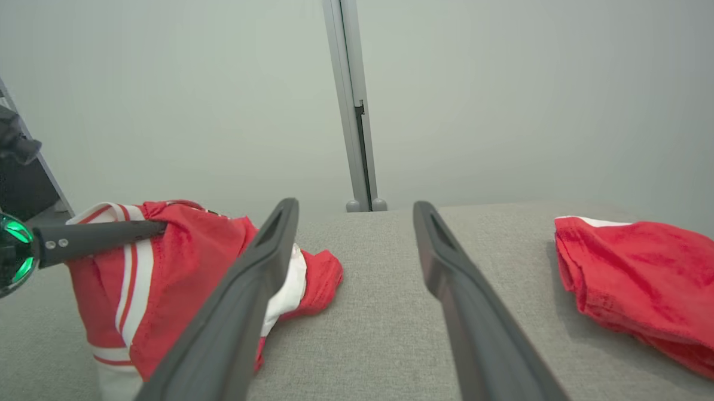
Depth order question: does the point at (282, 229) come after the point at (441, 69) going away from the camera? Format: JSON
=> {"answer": false}
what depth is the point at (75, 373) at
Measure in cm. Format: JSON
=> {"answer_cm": 26.7}
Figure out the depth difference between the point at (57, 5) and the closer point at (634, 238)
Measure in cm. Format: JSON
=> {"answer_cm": 38.9}
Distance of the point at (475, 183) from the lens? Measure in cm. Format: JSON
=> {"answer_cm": 70.8}
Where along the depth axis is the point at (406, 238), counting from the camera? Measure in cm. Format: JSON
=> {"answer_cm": 39.2}
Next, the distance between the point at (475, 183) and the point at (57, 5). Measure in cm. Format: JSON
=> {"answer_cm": 111.3}
